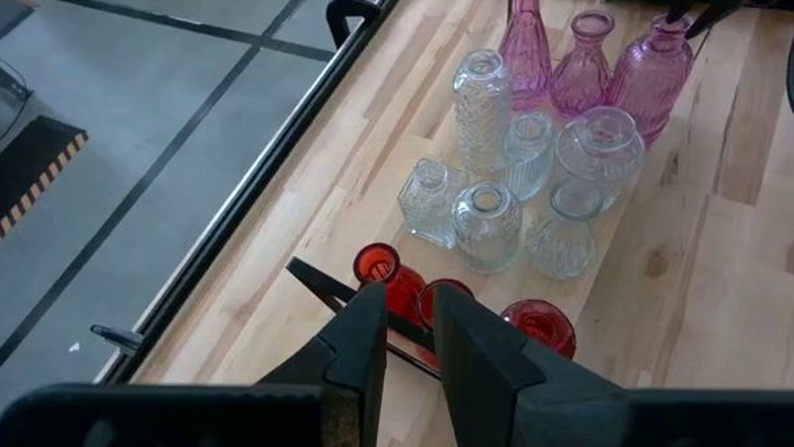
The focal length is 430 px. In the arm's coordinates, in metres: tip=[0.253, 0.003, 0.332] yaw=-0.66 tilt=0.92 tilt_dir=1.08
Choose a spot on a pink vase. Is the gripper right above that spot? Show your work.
Pink vase: pixel (655, 61)
Spot straight below the gripper: (469, 438)
Gap right in the image ≈ 0.200 m
Gap up in the image ≈ 0.281 m
Image right, in the arm's axes = (cos(yaw), sin(yaw)) = (cos(-0.66), sin(-0.66)) = (0.790, -0.613)
Image up, in the arm's axes = (-sin(yaw), cos(yaw)) = (0.613, 0.790)
Move = gap right × image right + gap up × image up = 0.200 × (0.790, -0.613) + 0.281 × (0.613, 0.790) = (0.330, 0.099) m
Goal = tip + move = (0.253, 0.003) + (0.330, 0.099) = (0.583, 0.102) m
Length of the move = √(0.330² + 0.099²) = 0.345 m
Lined up (within 0.02 m)? 0.345 ≥ 0.02, so no
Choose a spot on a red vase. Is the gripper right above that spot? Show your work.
Red vase: pixel (533, 314)
Spot straight below the gripper: (469, 438)
Gap right in the image ≈ 0.053 m
Gap up in the image ≈ 0.052 m
Image right, in the arm's axes = (cos(yaw), sin(yaw)) = (cos(-0.66), sin(-0.66)) = (0.790, -0.613)
Image up, in the arm's axes = (-sin(yaw), cos(yaw)) = (0.613, 0.790)
Move = gap right × image right + gap up × image up = 0.053 × (0.790, -0.613) + 0.052 × (0.613, 0.790) = (0.074, 0.009) m
Goal = tip + move = (0.253, 0.003) + (0.074, 0.009) = (0.327, 0.012) m
Length of the move = √(0.074² + 0.009²) = 0.075 m
Lined up (within 0.02 m)? 0.075 ≥ 0.02, so no
